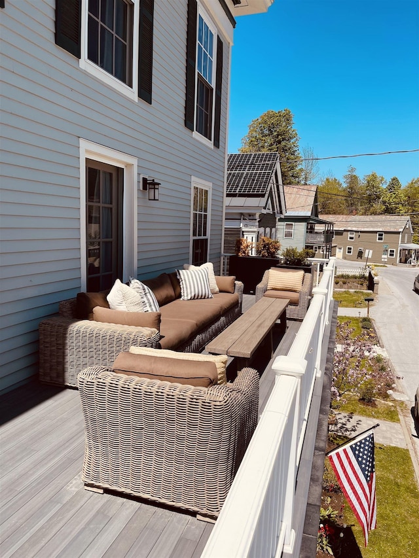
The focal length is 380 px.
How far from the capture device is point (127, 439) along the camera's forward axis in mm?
1936

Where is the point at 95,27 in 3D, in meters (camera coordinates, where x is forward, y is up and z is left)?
(3.98, 2.65, 1.21)

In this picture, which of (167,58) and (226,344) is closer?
(226,344)

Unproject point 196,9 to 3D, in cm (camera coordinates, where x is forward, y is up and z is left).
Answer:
(631, 451, 22)

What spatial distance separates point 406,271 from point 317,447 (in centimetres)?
3812

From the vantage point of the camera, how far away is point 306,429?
2.70m

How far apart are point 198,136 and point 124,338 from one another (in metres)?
5.14

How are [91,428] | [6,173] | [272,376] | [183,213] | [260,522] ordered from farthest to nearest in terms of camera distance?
[183,213] > [272,376] > [6,173] > [91,428] > [260,522]

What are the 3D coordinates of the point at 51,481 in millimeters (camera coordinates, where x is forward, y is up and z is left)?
(2092, -1123, 877)

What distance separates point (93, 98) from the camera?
399 centimetres

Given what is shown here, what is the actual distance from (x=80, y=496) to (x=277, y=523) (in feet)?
3.76

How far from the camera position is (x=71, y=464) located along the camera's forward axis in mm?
2242

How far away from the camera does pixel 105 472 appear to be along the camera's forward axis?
199 centimetres

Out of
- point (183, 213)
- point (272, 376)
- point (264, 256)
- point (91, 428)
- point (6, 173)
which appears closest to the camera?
point (91, 428)

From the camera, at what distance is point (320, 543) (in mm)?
4887

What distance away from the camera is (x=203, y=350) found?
14.7 feet

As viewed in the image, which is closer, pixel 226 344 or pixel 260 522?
pixel 260 522

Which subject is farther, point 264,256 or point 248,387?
point 264,256

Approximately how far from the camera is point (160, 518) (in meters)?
1.87

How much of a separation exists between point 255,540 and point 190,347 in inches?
128

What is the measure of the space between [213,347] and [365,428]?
722cm

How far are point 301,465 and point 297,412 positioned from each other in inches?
33.4

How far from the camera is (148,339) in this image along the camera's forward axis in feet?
9.76
